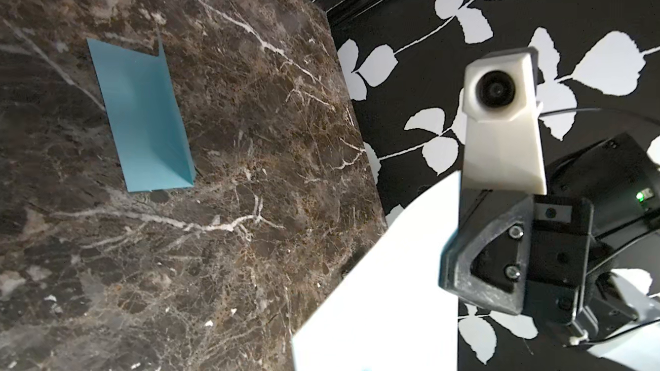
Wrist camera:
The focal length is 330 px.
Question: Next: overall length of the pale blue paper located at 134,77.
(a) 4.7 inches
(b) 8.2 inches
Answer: a

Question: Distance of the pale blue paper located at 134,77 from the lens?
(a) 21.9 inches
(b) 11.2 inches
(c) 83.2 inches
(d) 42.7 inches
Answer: b

